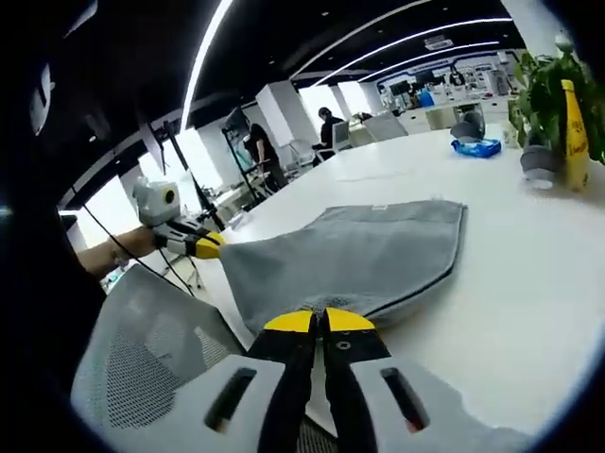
**Question:** The towel at pixel <364, 252> is how far from the camera in inches? Round it. Number only.
**Answer:** 11

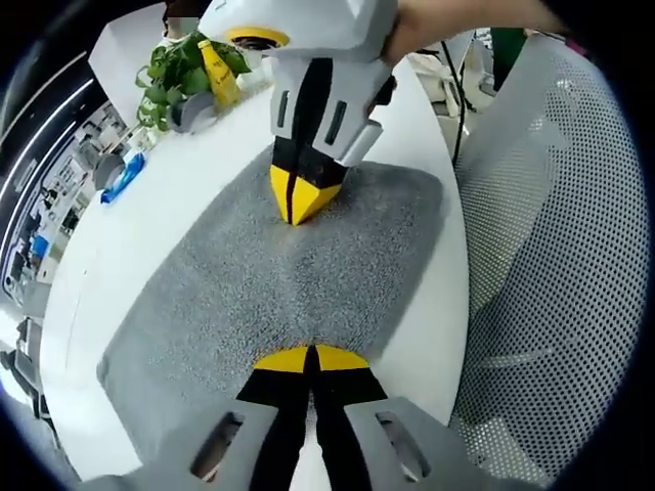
**Question:** The point at <398, 76> is how far from the camera in inches? Round it. Number only.
**Answer:** 14

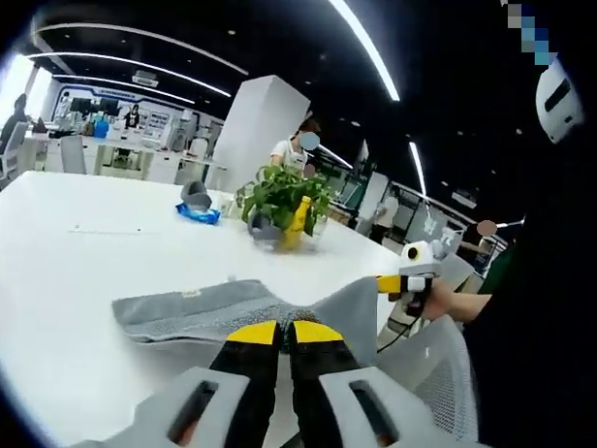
**Question:** The point at <147, 172> is how far from the camera in inches? Round it. Number only.
**Answer:** 86

